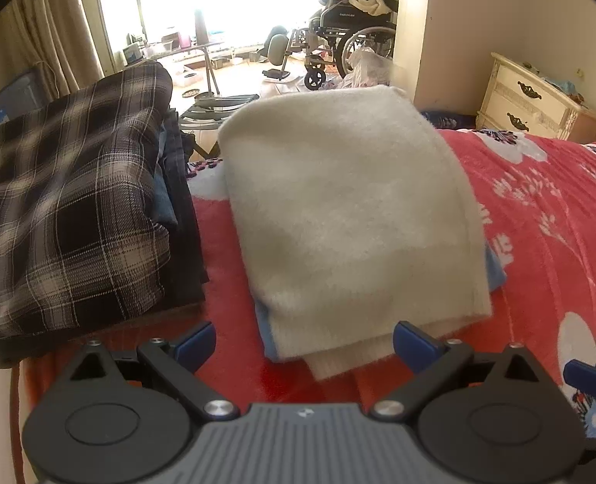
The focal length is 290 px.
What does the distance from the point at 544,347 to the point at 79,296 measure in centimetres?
39.6

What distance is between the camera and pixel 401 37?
1227mm

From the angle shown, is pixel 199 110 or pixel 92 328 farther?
pixel 199 110

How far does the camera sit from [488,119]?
46.92 inches

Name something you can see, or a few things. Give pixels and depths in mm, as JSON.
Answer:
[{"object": "red floral bedspread", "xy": [541, 233], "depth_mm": 296}, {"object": "folded cream sweater", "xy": [349, 217], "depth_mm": 227}, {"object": "cream dresser", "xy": [529, 98], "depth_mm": 870}, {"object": "dark plaid shirt", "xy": [70, 209], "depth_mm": 127}, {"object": "wheelchair", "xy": [353, 32], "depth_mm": 1386}, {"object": "folded light blue garment", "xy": [494, 270], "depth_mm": 236}]

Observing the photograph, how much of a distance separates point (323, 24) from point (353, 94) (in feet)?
5.146

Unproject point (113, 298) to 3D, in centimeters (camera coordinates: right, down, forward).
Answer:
(-10.0, 2.9, 13.3)

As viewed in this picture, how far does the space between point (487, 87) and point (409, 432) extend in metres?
1.767

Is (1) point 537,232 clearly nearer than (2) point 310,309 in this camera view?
No

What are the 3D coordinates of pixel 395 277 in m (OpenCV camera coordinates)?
(0.071, 0.025, 0.202)

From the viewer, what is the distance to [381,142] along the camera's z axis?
0.261m

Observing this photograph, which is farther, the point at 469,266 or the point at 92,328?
the point at 469,266

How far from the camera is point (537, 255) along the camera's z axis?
27.5cm

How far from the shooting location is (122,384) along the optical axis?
61 mm

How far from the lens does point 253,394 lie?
0.193 metres

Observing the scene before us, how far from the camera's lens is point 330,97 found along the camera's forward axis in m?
0.309

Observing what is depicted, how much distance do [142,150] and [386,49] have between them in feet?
5.762

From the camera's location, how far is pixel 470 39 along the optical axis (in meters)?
1.011
